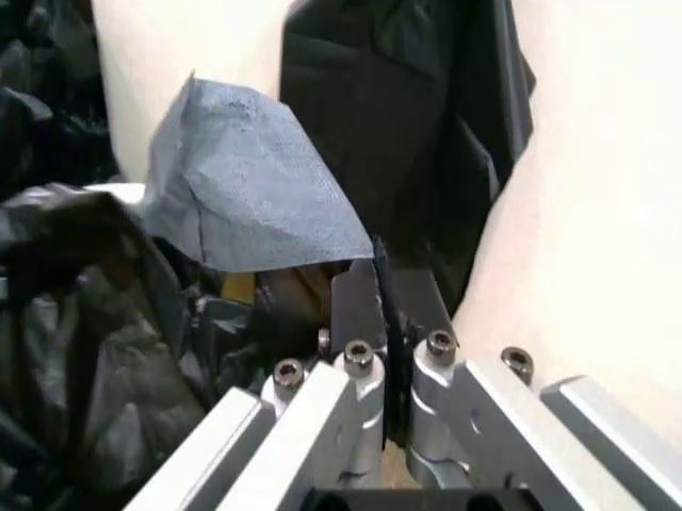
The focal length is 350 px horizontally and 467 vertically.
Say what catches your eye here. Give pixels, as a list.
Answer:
- bag (108,352)

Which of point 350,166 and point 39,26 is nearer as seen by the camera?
point 350,166

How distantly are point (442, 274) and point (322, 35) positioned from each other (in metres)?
0.232

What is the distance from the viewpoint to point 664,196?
0.305 metres

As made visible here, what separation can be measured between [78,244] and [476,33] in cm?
33.1

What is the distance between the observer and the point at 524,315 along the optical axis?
41.2 cm

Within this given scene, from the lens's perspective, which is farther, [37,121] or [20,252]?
[37,121]

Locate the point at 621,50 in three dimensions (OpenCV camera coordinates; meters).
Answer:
(0.240, -0.131, 0.286)

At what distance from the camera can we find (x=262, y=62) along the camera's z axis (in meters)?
0.476

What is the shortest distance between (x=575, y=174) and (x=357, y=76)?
0.233 metres

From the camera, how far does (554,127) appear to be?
0.330 meters

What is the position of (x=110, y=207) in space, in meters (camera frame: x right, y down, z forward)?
(-0.128, -0.021, 0.192)

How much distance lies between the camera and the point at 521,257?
0.390 meters

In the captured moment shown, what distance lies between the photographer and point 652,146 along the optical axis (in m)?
0.297

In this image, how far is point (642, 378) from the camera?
0.368m

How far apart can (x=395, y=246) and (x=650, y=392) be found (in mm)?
304

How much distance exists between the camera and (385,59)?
0.366 meters
